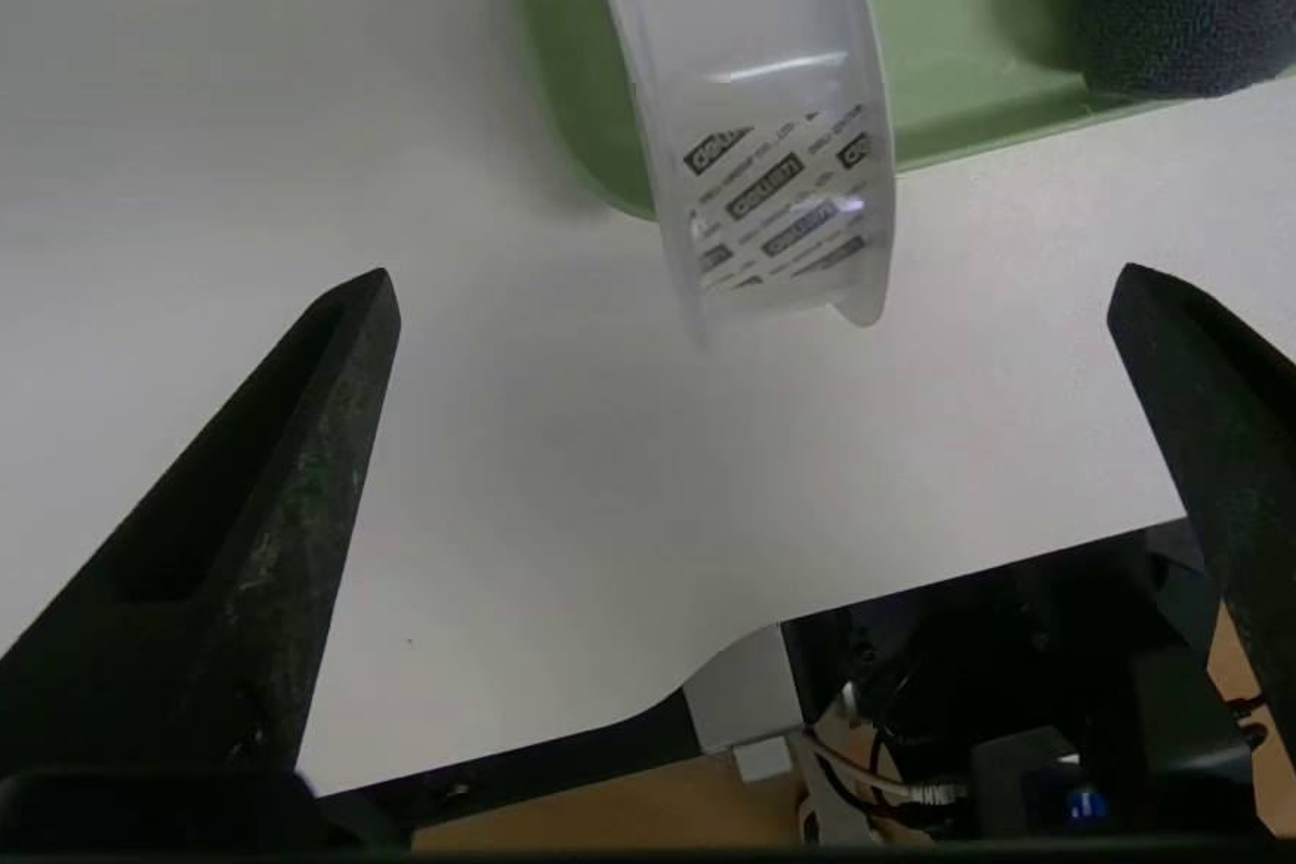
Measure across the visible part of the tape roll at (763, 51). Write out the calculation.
True size ≈ 3.5 cm
Opposite edges: (633, 83), (871, 26)
Apparent size = sqrt((871 - 633)^2 + (83 - 26)^2) = 245 px
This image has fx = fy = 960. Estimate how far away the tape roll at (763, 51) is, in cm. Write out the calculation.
Depth = focal length * true size / apparent size = 960 * 3.5 / 245 = 13.7 cm
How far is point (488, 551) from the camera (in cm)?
28.9
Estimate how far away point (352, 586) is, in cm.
29.0
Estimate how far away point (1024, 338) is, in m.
0.28
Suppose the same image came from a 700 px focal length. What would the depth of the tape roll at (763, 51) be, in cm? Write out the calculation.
Depth = focal length * true size / apparent size = 700 * 3.5 / 245 = 10.0 cm
